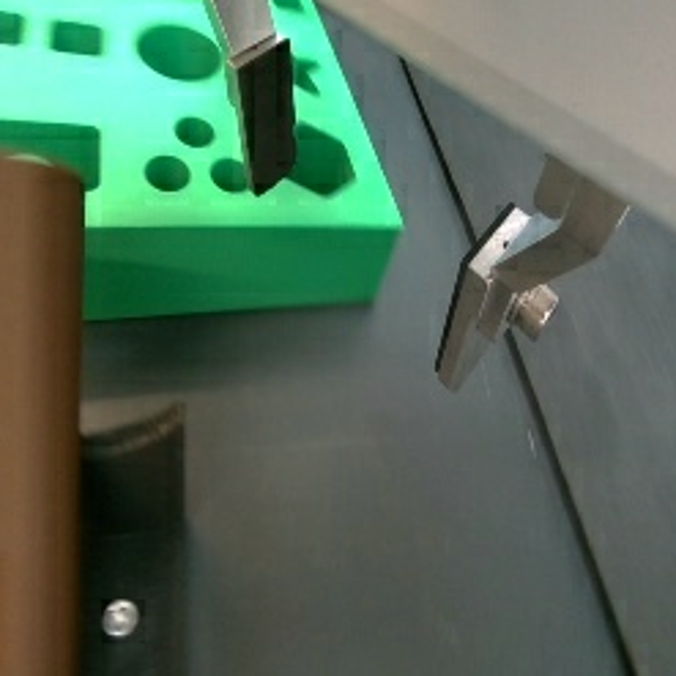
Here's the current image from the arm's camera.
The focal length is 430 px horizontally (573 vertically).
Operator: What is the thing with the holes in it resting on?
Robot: A dark grey surface
Operator: How long would a straight line from the spot at 47,64 to the spot at 157,236 be? Answer in cm. Round it.
Robot: 11 centimetres
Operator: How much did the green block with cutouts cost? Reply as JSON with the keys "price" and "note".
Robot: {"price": null, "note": "The photo doesn't show what it cost."}
Operator: From the viewpoint of this shot, is the spot at 291,540 under 50 centimetres away?
Robot: yep
Operator: Give an estimate of the distance between the spot at 291,540 and the spot at 540,570. Answer in cm. Round it.
Robot: 13 centimetres
Operator: how far away is the spot at 157,236 from the camera in this shot
Answer in cm. Round it.
Robot: 20 centimetres
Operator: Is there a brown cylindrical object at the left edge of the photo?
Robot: Yes, a brown cylindrical object is at the left edge.
